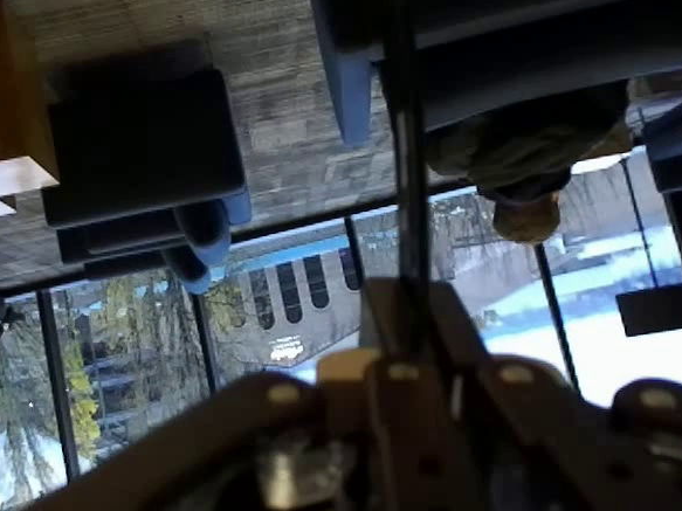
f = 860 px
<question>What's the distance from my viewpoint to the surface at (601, 106)?</question>
<answer>2.16 metres</answer>
<question>What's the distance from my viewpoint to the surface at (481, 75)?</question>
<answer>2.02 metres</answer>
<question>What's the distance from my viewpoint to the surface at (145, 25)?</question>
<answer>2.98 metres</answer>
<question>What's the distance from my viewpoint to the surface at (253, 99)?</question>
<answer>4.00 metres</answer>
<question>What's the distance from my viewpoint to the surface at (226, 478)?</question>
<answer>0.10 metres</answer>
<question>What's the distance from my viewpoint to the surface at (429, 503)?</question>
<answer>0.09 metres</answer>
